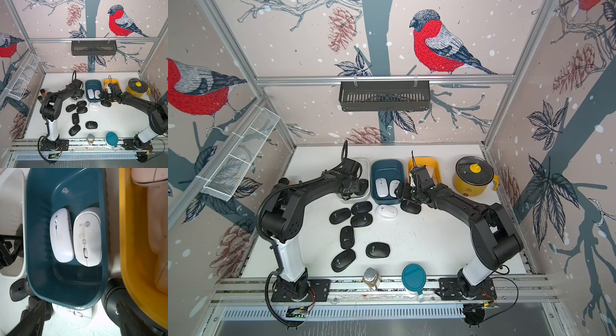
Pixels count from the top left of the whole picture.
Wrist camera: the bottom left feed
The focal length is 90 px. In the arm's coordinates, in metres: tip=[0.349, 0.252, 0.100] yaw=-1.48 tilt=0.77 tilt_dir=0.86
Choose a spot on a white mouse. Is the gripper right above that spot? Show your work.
White mouse: at (74, 315)
Going straight down, the gripper lands at: (91, 297)
Error right in the image ≈ -0.058 m
Error up in the image ≈ -0.056 m
Image right, in the arm's axes = (cos(yaw), sin(yaw)) = (cos(-1.48), sin(-1.48)) = (0.091, -0.996)
Image up, in the arm's axes = (-sin(yaw), cos(yaw)) = (0.996, 0.091)
Move = error right × image right + error up × image up = -0.058 × (0.091, -0.996) + (-0.056) × (0.996, 0.091) = (-0.061, 0.053) m
Goal = tip + move = (0.349, 0.252) + (-0.061, 0.053) = (0.288, 0.305) m
Length of the move = √((-0.061)² + 0.053²) = 0.081 m
Lined up (within 0.02 m)? 0.081 ≥ 0.02, so no
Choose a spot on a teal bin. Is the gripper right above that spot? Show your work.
Teal bin: at (41, 240)
Going straight down, the gripper lands at: (91, 297)
Error right in the image ≈ -0.138 m
Error up in the image ≈ 0.079 m
Image right, in the arm's axes = (cos(yaw), sin(yaw)) = (cos(-1.48), sin(-1.48)) = (0.091, -0.996)
Image up, in the arm's axes = (-sin(yaw), cos(yaw)) = (0.996, 0.091)
Move = error right × image right + error up × image up = -0.138 × (0.091, -0.996) + 0.079 × (0.996, 0.091) = (0.066, 0.145) m
Goal = tip + move = (0.349, 0.252) + (0.066, 0.145) = (0.415, 0.397) m
Length of the move = √(0.066² + 0.145²) = 0.159 m
Lined up (within 0.02 m)? 0.159 ≥ 0.02, so no
